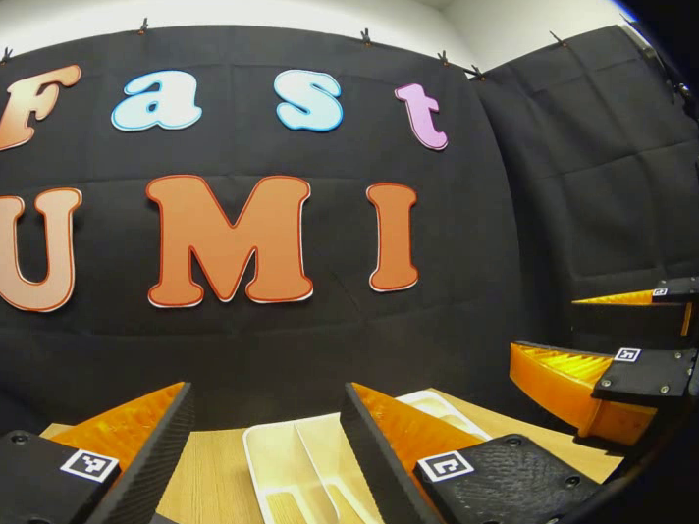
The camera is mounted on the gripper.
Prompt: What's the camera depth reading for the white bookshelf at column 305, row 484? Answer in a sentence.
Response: I'd say 43.0 cm.

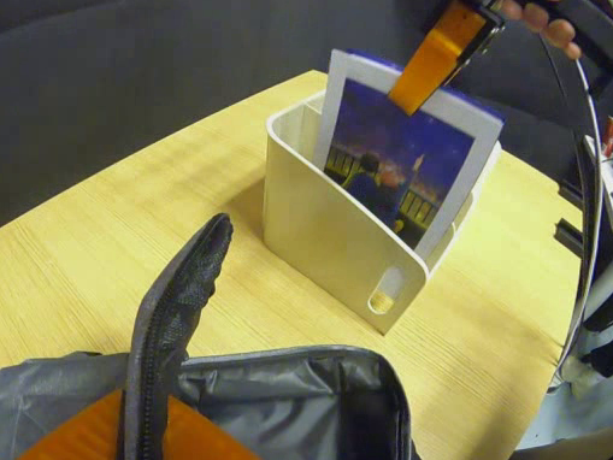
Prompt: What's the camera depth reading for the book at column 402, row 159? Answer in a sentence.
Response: I'd say 37.3 cm.

